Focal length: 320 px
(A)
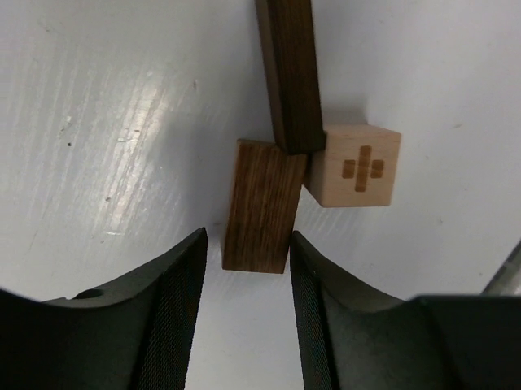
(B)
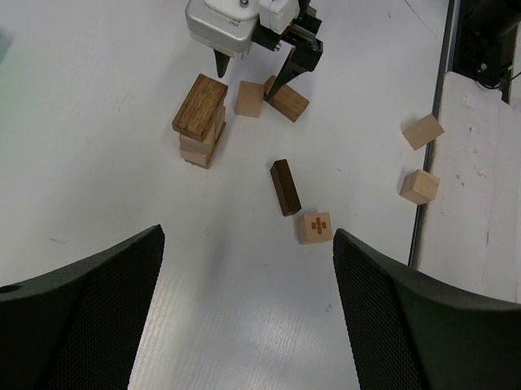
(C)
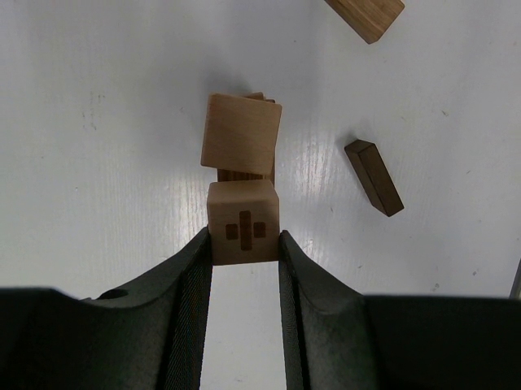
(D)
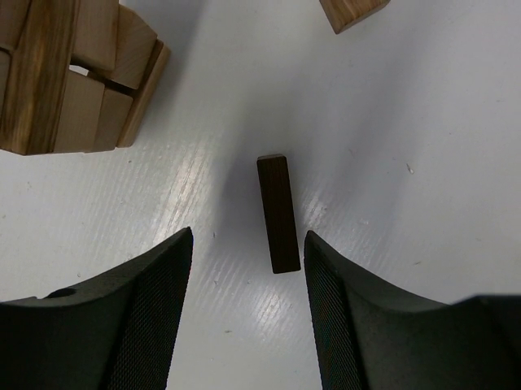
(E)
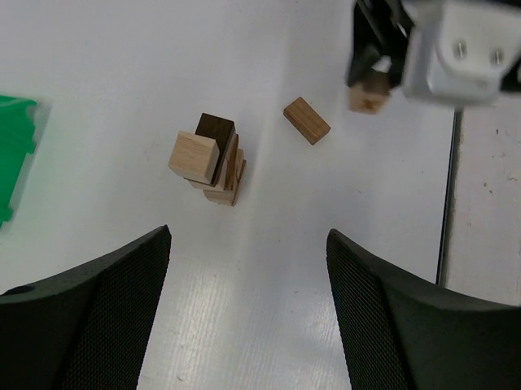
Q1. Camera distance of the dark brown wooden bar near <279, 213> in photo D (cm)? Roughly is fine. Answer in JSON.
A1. {"answer_cm": 16}

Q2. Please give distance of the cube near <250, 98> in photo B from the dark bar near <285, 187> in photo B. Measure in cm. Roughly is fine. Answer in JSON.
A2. {"answer_cm": 11}

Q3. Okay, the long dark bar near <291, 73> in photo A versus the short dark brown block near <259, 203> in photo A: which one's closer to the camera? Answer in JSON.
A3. {"answer": "long dark bar"}

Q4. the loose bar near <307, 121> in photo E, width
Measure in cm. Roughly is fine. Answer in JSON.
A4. {"answer_cm": 3}

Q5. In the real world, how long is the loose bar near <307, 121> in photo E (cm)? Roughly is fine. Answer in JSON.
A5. {"answer_cm": 6}

